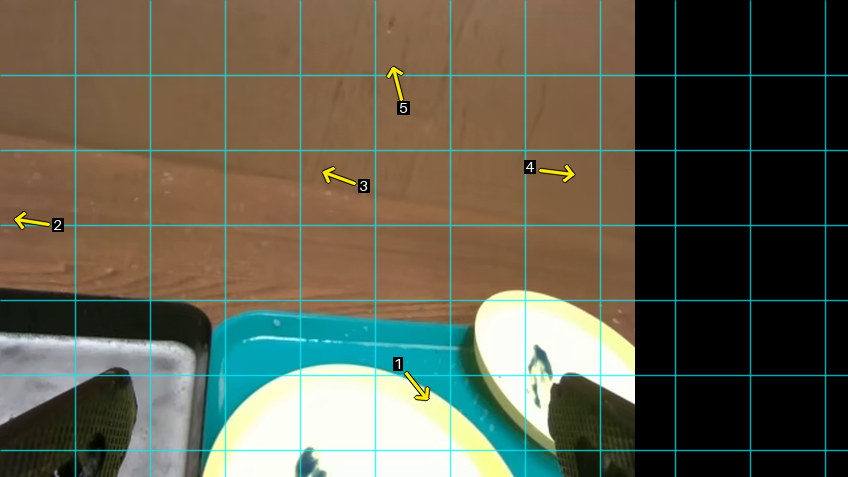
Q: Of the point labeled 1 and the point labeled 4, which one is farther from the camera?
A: point labeled 4
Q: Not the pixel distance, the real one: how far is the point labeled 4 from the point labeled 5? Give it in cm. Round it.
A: 38
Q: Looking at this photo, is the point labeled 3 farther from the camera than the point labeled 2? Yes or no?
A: Yes.
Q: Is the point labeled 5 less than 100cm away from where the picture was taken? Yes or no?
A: Yes.
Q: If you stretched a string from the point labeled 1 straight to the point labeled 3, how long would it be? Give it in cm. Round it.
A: 40
